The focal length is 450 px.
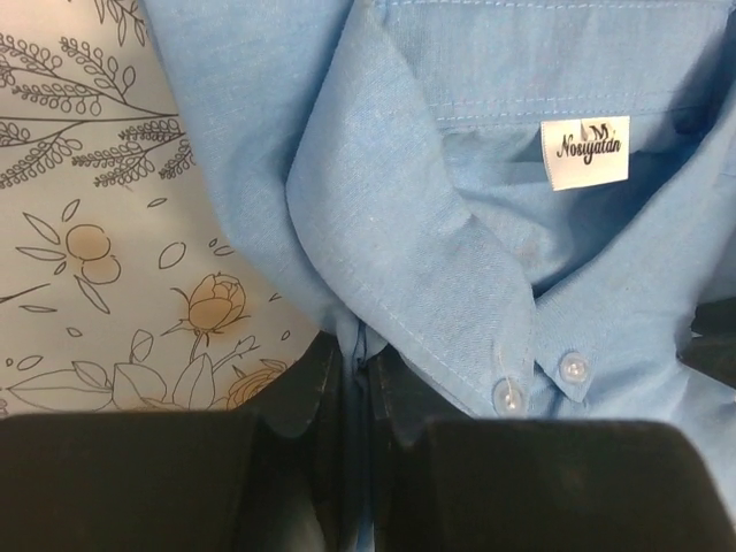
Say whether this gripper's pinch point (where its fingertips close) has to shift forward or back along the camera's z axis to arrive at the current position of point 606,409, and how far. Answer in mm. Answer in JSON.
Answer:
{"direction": "forward", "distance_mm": 35}

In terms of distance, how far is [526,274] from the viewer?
15.8 cm

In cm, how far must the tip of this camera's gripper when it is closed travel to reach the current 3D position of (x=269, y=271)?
3.9

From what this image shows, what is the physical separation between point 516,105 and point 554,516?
0.143 metres

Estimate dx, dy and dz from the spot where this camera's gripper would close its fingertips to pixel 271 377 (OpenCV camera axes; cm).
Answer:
(-2.8, 1.5, 0.2)

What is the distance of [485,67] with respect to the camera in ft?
0.452

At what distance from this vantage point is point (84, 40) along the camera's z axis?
0.108m

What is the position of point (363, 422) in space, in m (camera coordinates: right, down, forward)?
(0.001, 0.034, 0.107)

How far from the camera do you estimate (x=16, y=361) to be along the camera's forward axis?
12.3cm

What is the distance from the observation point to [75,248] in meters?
0.120

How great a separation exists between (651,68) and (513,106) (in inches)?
2.26

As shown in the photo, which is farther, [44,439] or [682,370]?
[682,370]

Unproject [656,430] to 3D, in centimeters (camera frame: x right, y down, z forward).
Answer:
(2.1, 1.1, 3.2)

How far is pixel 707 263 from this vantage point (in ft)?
0.641

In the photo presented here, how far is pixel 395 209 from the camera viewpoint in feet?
0.402

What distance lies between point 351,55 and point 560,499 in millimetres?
111

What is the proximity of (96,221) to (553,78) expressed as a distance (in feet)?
0.480

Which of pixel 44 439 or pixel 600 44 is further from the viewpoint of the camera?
pixel 600 44

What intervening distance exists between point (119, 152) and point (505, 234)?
11.9cm

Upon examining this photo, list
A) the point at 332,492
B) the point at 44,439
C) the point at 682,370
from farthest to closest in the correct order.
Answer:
the point at 682,370 → the point at 332,492 → the point at 44,439

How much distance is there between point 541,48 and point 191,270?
12.9 centimetres

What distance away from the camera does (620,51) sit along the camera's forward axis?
0.495 feet

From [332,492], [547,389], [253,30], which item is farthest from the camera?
[547,389]

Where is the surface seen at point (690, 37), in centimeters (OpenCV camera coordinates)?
(11.6, -8.5, 15.6)

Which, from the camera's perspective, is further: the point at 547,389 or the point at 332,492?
the point at 547,389

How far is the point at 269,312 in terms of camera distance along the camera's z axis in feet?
0.475

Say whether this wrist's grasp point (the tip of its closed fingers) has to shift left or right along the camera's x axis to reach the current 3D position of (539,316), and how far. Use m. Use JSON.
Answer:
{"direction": "right", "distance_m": 0.066}
